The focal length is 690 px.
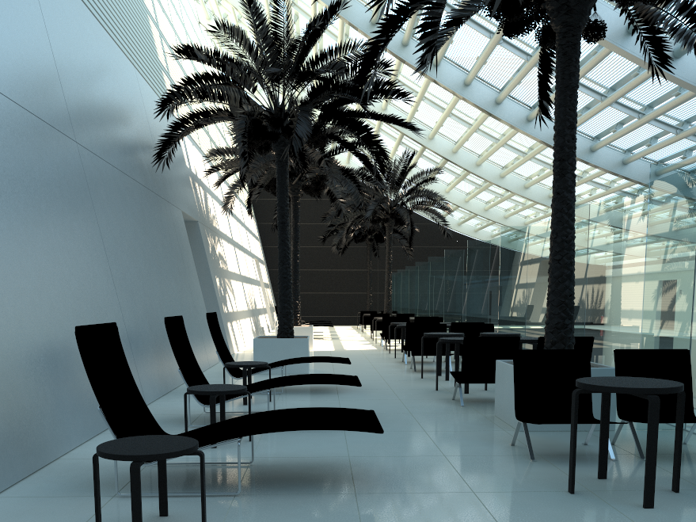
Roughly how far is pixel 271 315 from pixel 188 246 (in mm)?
18410

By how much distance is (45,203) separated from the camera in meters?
7.05

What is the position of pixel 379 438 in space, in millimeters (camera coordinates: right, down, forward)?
(306, 1691, 6467)

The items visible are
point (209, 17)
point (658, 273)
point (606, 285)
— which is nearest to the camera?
point (658, 273)

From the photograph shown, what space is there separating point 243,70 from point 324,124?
183 cm

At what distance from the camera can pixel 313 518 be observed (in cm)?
399

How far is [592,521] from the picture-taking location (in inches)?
155

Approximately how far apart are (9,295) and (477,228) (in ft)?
107

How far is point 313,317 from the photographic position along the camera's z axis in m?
37.6

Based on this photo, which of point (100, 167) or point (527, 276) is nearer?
point (100, 167)

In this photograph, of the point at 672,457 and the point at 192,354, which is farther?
the point at 192,354

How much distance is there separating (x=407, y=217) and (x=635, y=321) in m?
16.7

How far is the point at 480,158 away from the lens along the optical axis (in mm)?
24869

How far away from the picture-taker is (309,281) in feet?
124

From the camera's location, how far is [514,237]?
41.6 ft

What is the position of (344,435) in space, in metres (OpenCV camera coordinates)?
(-0.04, 1.70, 6.63)

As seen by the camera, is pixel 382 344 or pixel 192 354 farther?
pixel 382 344

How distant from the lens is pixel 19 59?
751 cm

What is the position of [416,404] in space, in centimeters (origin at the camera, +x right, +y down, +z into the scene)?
(87, 182, 868)

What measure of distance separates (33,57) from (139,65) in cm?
669

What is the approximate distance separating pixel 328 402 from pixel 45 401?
12.9 ft

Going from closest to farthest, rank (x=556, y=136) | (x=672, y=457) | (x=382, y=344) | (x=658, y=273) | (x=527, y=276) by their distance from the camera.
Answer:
(x=672, y=457), (x=658, y=273), (x=556, y=136), (x=527, y=276), (x=382, y=344)

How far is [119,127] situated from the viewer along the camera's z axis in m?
11.2
